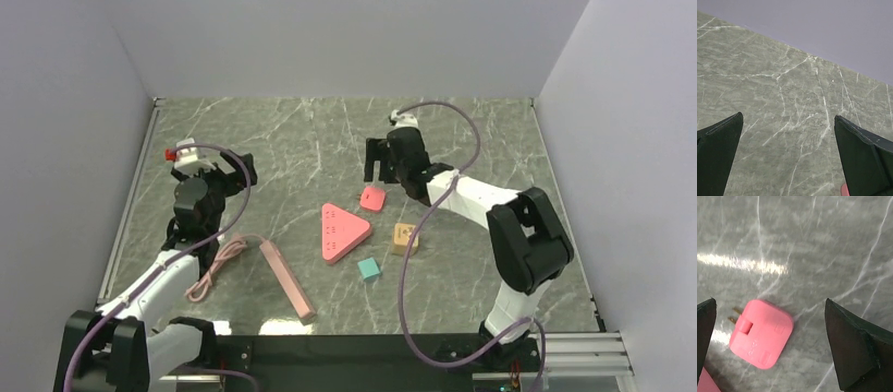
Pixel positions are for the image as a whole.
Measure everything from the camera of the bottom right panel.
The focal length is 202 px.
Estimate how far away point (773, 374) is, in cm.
22.5
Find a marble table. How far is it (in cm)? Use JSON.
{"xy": [823, 224], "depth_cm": 21.9}
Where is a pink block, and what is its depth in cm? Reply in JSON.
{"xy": [708, 390], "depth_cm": 20.9}
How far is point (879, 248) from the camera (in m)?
0.207
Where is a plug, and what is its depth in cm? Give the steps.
Location: (761, 333)
Edge pixels: (745, 360), (775, 306)
Apparent span = √((775 - 745)² + (360 - 306)²) = 62 px
Real span ≈ 6.6 cm
Distance = focal length × real span / apparent span = 202 × 6.6 / 62 = 21.5 cm
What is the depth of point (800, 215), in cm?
22.4
